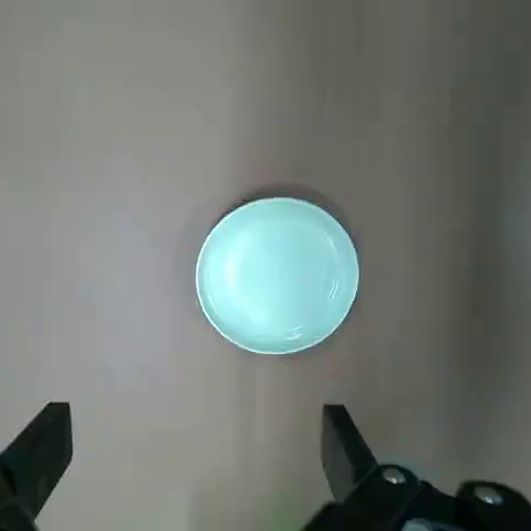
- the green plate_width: 19.9 cm.
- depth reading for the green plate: 54.2 cm.
